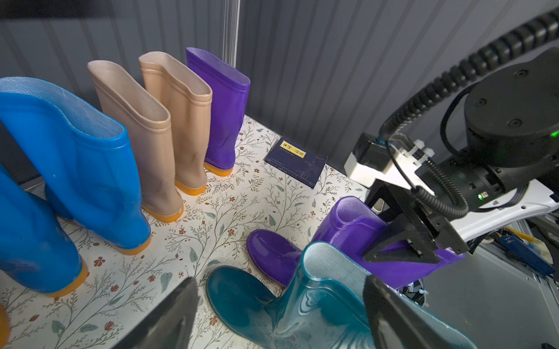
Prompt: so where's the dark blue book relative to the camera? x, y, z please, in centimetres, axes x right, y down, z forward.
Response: (4.4, -4.7, 67.0)

